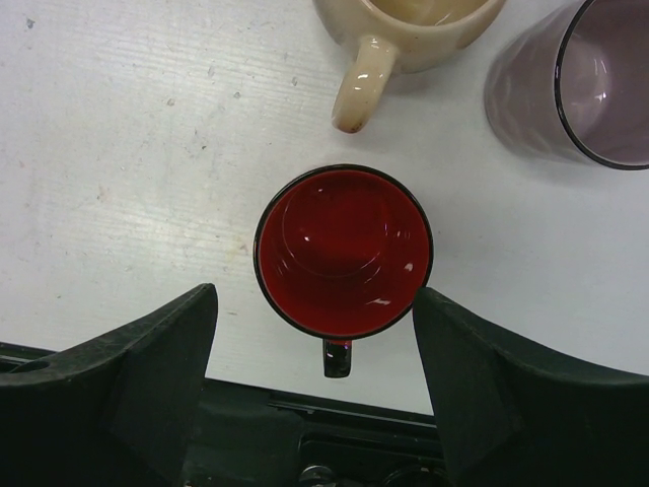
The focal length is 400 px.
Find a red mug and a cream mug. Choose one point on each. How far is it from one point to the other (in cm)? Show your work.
Red mug: pixel (343, 237), depth ~ 27.3 cm
Cream mug: pixel (400, 36), depth ~ 17.3 cm
Difference across the image ~ 8.9 cm
Depth difference = 27.3 - 17.3 = 10.0 cm
Total distance = sqrt(difference across the image**2 + depth difference**2) = sqrt(8.9**2 + 10.0**2) = 13.4 cm
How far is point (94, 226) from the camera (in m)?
0.27
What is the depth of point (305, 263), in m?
0.28
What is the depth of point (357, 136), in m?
0.26
